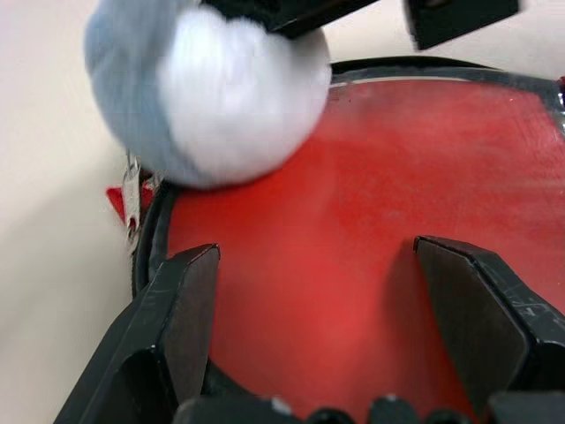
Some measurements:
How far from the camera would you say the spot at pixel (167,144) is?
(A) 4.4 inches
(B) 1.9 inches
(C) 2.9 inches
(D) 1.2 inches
(A)
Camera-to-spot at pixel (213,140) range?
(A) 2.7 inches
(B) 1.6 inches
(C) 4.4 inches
(C)
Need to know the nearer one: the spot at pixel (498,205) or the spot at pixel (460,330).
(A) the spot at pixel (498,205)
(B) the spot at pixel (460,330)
(B)
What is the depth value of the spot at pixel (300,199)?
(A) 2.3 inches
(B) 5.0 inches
(B)
